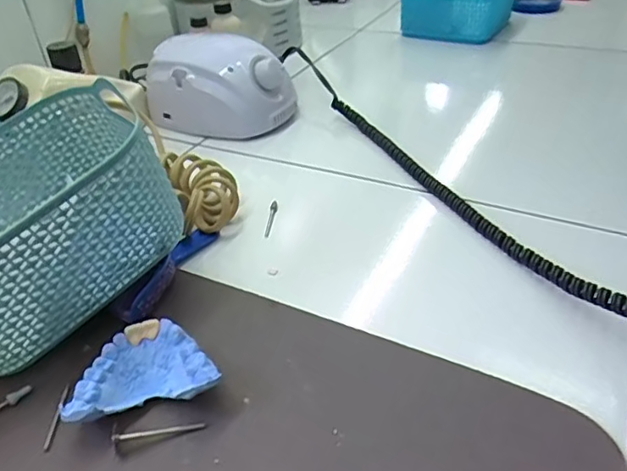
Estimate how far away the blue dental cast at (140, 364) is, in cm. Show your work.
Opposite edges: (61, 409), (221, 375)
Actual size ≈ 8.7 cm
Apparent size = √((221 - 61)² + (409 - 375)²) = 164 px
Focal length ≈ 540 px
Distance = focal length · actual size / apparent size = 540 · 8.7 / 164 = 28.6 cm
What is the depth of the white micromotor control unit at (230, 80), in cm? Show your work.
Opposite edges: (146, 88), (295, 89)
Actual size ≈ 15.6 cm
Apparent size = √((295 - 146)² + (89 - 88)²) = 149 px
Distance = focal length · actual size / apparent size = 540 · 15.6 / 149 = 56.5 cm
